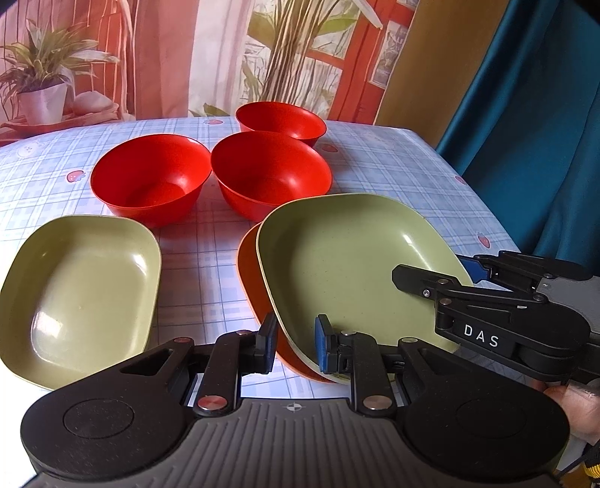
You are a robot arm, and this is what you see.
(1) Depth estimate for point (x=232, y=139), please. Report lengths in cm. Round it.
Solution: 25 cm
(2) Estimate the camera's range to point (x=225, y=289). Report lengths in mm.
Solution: 207 mm
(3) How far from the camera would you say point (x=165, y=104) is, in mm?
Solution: 432 mm
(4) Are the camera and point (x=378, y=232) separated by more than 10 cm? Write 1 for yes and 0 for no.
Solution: 1
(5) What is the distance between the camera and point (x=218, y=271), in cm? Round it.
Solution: 21 cm
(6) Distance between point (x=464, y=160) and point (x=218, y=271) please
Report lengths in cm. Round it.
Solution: 63 cm
